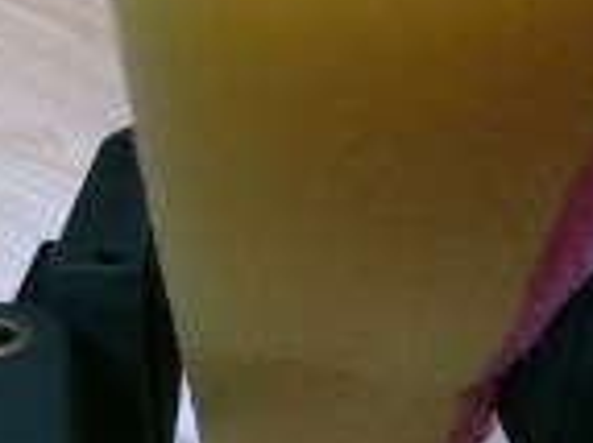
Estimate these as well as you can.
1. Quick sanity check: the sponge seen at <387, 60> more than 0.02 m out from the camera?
yes
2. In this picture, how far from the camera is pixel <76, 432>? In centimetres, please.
I'd say 6.6 cm.
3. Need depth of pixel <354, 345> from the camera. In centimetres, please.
The depth is 6.7 cm.
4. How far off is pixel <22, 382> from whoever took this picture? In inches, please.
Somewhere near 2.6 in.
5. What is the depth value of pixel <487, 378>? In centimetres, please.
Depth: 7.6 cm.
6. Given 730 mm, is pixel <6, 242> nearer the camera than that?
yes
